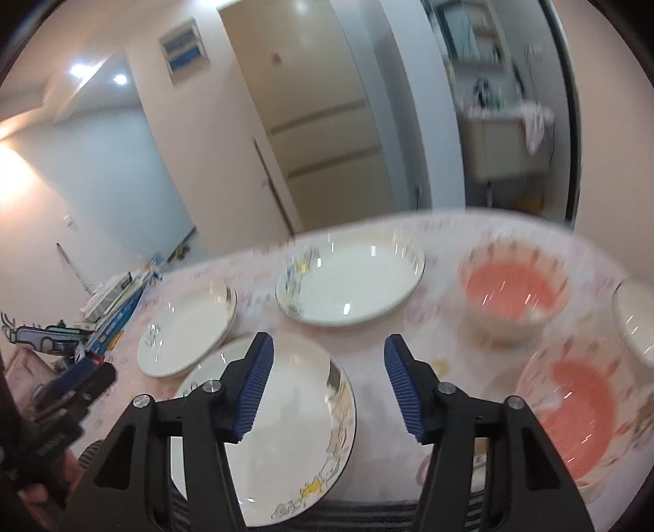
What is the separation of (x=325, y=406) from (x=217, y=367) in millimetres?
126

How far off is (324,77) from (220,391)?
4.107 ft

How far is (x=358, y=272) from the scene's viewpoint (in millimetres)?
333

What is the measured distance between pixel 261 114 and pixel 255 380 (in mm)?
1240

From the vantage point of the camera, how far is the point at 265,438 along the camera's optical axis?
17.7 centimetres

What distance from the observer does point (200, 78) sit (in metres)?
1.177

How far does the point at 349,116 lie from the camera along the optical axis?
3.310 ft

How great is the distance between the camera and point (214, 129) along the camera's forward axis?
140.8 centimetres

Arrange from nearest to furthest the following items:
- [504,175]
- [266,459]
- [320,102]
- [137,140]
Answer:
[266,459] < [320,102] < [504,175] < [137,140]

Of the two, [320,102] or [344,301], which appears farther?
[320,102]

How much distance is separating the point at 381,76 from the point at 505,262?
165.7 centimetres

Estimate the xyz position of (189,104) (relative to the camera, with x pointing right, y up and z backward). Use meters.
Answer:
(-0.967, 1.194, -1.278)

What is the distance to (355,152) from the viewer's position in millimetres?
1113

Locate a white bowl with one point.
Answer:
(638,315)

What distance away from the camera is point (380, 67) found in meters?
1.188

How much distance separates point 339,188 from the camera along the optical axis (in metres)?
1.213

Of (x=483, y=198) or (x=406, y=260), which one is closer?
(x=406, y=260)

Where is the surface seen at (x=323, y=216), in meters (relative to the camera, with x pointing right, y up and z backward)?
(-0.013, 0.301, -1.302)
